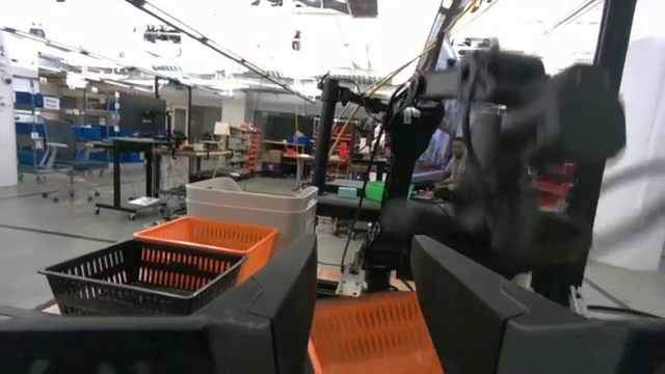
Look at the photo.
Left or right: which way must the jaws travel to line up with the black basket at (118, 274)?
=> From what I can see, left.
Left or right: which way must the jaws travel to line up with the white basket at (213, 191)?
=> From what I can see, left.
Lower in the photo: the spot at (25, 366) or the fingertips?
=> The spot at (25, 366) is lower in the photo.
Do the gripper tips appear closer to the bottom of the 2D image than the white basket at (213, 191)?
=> Yes.
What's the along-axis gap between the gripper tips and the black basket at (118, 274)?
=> About 23 centimeters.
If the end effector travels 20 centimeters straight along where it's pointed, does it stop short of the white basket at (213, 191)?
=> Yes.
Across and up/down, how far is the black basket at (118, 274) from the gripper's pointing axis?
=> Shift 26 centimeters left and 17 centimeters down.
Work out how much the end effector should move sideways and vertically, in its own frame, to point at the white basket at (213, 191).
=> The gripper should go 19 centimeters left and 12 centimeters down.
